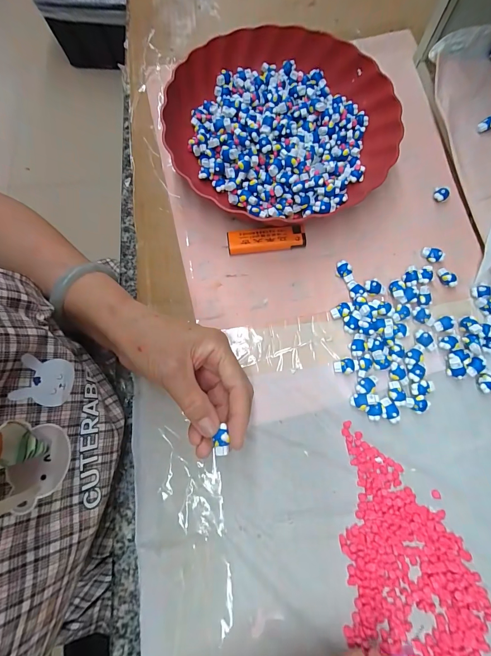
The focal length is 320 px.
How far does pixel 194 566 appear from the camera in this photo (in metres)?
0.274

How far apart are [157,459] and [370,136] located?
0.402 m

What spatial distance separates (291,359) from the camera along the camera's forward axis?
30.4 centimetres

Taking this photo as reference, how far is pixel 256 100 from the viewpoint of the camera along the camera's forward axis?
32.9cm

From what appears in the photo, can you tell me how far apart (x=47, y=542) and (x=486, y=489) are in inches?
13.28

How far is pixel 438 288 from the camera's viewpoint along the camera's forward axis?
317 millimetres

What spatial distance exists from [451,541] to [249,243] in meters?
0.316

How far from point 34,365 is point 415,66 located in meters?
0.547

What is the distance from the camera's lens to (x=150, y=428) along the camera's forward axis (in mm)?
295

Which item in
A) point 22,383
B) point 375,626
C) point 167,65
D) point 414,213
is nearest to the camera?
point 22,383

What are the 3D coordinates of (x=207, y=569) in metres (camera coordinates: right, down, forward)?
(-0.029, 0.193, 0.272)

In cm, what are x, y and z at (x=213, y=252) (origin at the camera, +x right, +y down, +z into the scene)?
(-3.2, -8.1, 33.0)

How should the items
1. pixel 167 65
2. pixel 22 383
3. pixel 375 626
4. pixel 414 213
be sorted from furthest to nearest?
pixel 167 65 > pixel 414 213 > pixel 375 626 > pixel 22 383

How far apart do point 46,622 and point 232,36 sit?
0.559 metres

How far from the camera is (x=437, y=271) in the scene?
12.52 inches

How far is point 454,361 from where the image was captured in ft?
0.944

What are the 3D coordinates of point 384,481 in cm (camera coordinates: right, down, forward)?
(12.0, 13.0, 27.7)

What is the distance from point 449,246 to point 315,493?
0.936ft

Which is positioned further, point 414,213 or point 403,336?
point 414,213

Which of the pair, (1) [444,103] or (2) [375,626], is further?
(1) [444,103]

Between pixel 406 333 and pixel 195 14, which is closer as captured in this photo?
pixel 406 333

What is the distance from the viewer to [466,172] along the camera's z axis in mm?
335

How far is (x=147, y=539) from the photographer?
0.279m
